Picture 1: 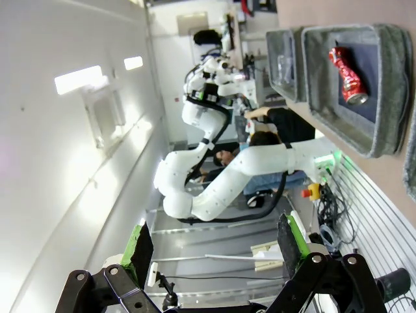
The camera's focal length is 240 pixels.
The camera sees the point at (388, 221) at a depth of 0.53 meters.
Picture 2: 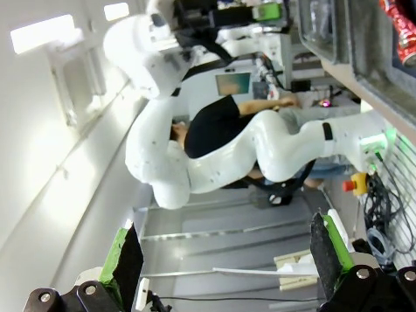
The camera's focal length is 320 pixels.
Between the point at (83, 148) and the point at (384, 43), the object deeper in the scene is the point at (83, 148).
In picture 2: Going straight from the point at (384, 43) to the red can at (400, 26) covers 0.12 meters.
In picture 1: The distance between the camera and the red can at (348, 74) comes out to 0.40 meters.
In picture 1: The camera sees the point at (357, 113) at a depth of 0.45 meters.
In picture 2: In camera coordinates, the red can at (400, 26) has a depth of 0.39 meters.
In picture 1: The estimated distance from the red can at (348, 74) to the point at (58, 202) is 2.22 meters.
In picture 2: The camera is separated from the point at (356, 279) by 0.09 meters.
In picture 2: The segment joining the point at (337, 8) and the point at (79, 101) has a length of 2.77 meters.
